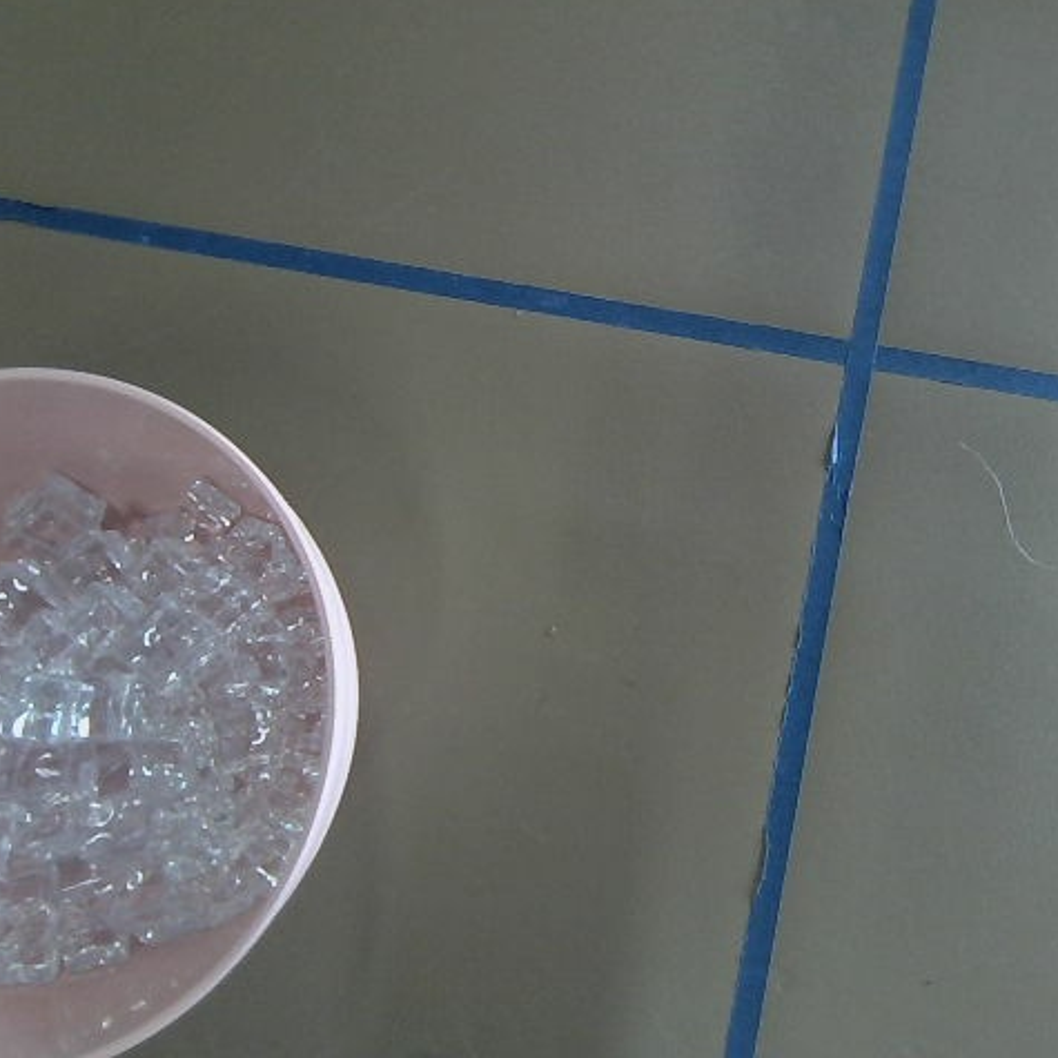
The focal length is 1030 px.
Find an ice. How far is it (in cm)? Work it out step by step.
Position in the image: (145, 658)
Edges: (145, 517), (145, 943)
Apparent size = 943 − 517 = 426 px
Real size ≈ 14.2 cm
Depth = focal length × real size ÷ apparent size = 1030 × 14.2 ÷ 426 = 34.3 cm
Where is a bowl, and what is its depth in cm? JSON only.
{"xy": [121, 439], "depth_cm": 33.6}
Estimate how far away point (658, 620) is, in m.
0.384
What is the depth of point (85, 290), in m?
0.412
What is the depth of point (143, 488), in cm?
35.6
